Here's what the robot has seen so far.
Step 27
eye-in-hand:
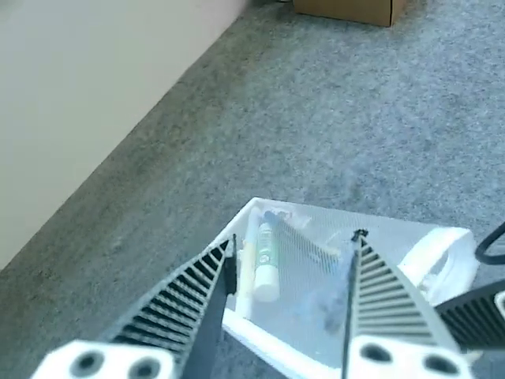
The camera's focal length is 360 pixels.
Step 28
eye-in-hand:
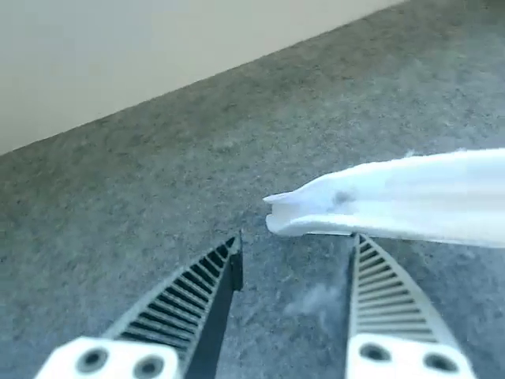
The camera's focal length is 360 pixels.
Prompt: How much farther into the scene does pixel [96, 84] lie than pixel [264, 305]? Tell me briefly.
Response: Roughly 12.1 centimetres.

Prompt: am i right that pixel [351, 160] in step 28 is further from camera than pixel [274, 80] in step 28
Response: No

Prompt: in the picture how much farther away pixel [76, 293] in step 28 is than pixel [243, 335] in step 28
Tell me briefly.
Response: 4.9 centimetres farther.

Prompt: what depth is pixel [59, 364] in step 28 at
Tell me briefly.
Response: 7.4 centimetres.

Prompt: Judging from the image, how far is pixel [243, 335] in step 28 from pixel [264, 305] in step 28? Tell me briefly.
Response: Just about 2.7 centimetres.

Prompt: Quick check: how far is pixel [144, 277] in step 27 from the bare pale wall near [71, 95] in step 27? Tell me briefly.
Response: My estimate is 24.3 centimetres.

